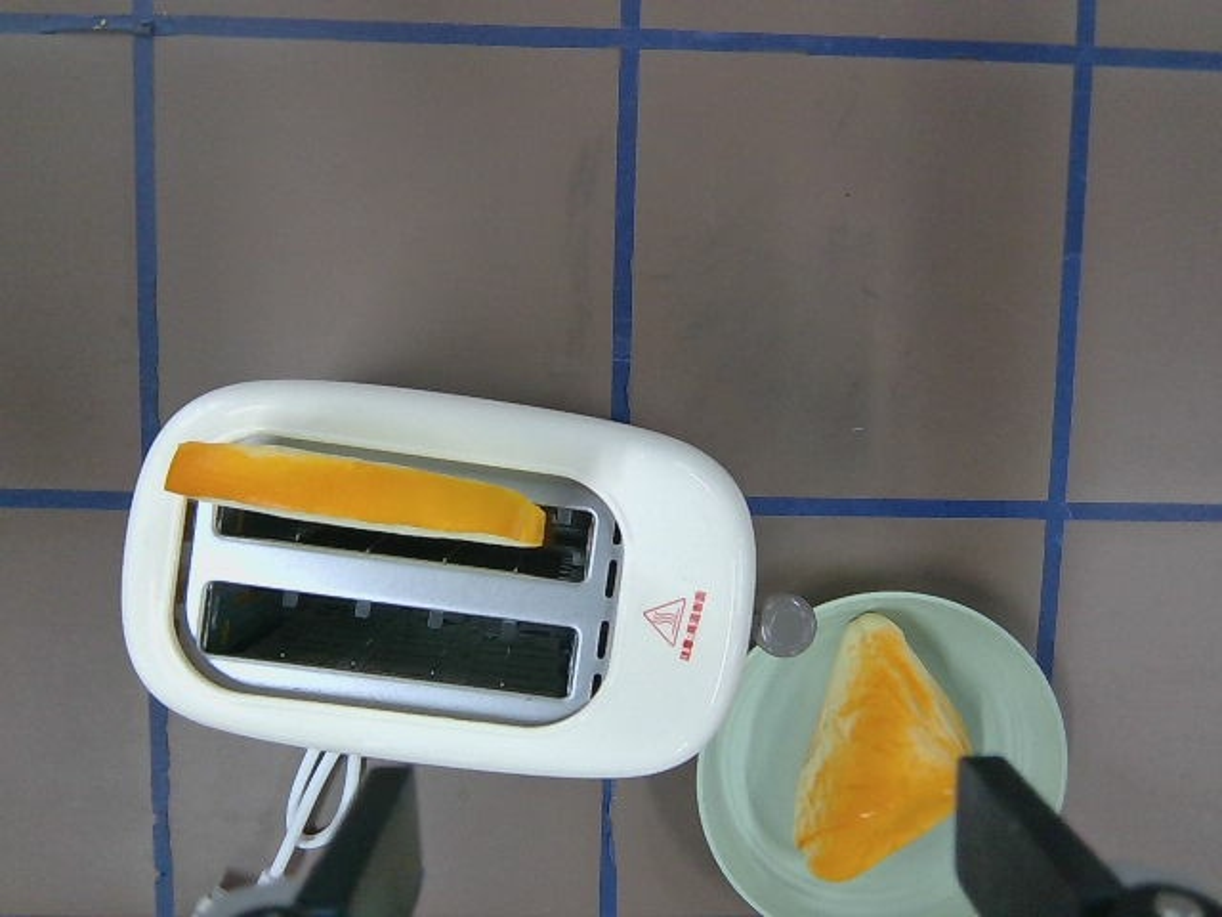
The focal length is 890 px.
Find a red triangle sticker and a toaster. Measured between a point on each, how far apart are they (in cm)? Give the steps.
Red triangle sticker: pixel (669, 616), depth ~ 31.2 cm
Toaster: pixel (583, 654), depth ~ 31.8 cm
Gap across the image ~ 3.4 cm
Depth gap = 31.8 - 31.2 = 0.6 cm
Distance = sqrt(gap across the image**2 + depth gap**2) = sqrt(3.4**2 + 0.6**2) = 3.5 cm
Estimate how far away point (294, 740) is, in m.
0.313
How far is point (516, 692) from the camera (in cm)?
31.6
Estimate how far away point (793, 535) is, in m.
0.481
